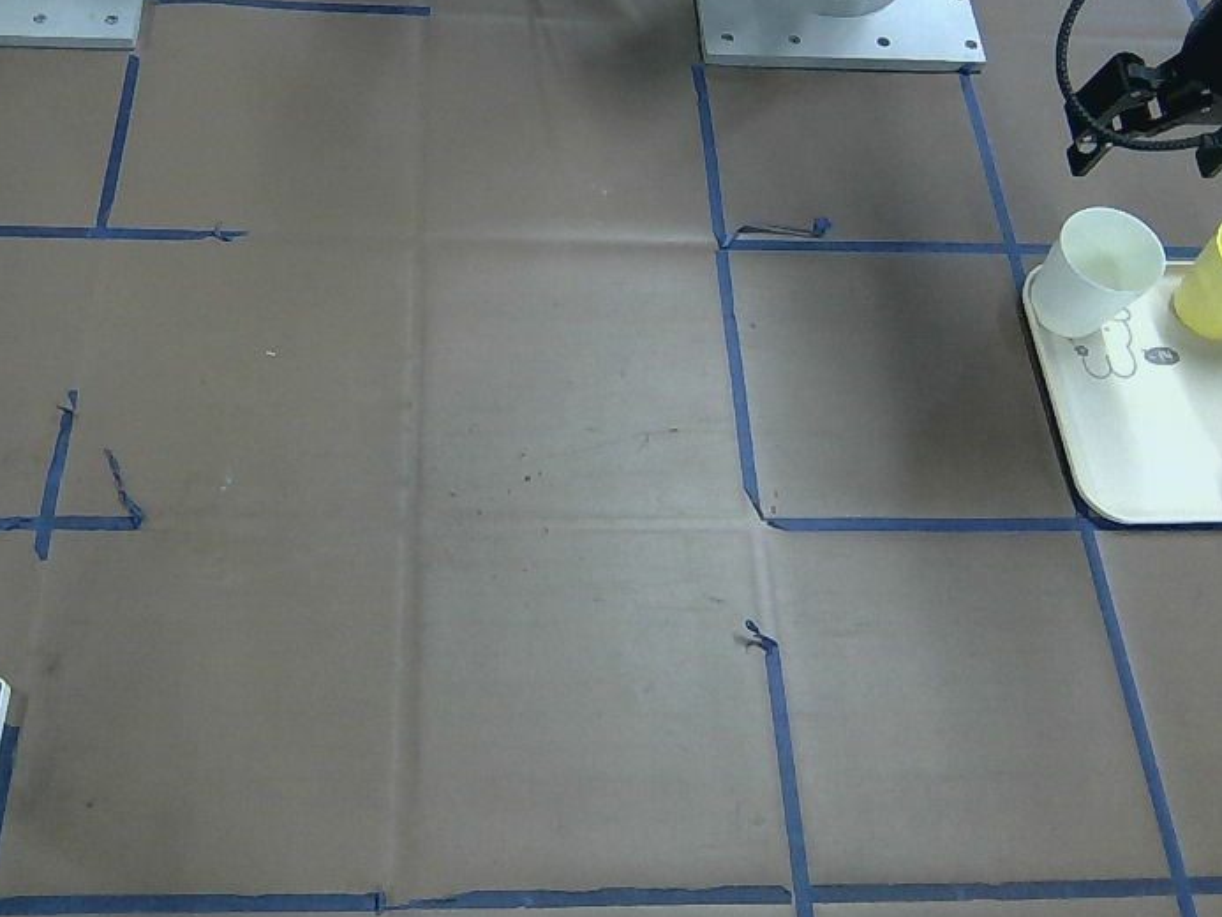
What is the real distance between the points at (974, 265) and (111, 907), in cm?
76.9
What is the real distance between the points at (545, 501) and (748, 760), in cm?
21.7
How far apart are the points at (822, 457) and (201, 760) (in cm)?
47.4
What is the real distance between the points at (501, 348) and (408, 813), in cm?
33.8
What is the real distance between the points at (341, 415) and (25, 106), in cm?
39.8
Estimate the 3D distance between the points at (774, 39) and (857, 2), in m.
0.083
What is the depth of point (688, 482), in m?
0.876
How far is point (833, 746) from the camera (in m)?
0.794
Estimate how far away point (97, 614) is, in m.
0.812
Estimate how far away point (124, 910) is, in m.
0.724
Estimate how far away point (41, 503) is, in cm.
85.0
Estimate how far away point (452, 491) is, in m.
0.868
